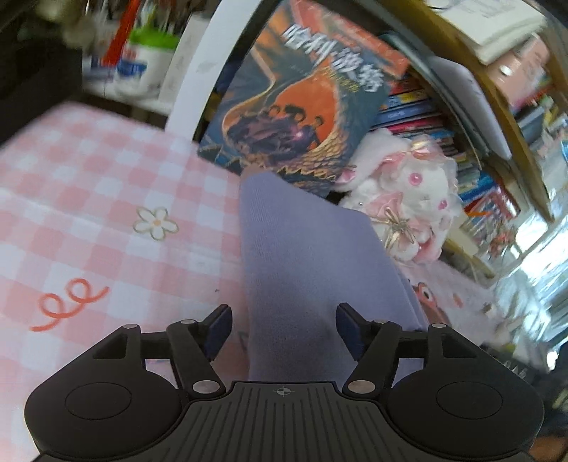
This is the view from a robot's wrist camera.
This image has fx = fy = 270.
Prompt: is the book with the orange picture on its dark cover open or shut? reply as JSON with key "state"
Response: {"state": "shut"}

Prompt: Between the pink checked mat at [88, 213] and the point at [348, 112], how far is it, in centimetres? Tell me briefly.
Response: 27.7 centimetres or so.

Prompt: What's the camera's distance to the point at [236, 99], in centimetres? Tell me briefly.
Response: Somewhere near 26.0 centimetres.

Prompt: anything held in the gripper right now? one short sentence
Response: Nothing is clearly gripped; the fingers are apart with the purple-grey cloth just in front, and I can't tell if they touch it.

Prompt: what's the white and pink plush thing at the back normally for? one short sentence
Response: It's a soft toy, normally for playing with or cuddling.

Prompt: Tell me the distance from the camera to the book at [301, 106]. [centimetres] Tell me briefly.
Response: Roughly 26.4 centimetres.

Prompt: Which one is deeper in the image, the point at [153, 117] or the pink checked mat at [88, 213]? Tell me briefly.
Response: The point at [153, 117], by depth.

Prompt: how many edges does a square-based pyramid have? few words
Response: Eight edges

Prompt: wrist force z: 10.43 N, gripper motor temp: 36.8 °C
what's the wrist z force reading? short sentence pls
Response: The wrist z force reads 10.43 N.

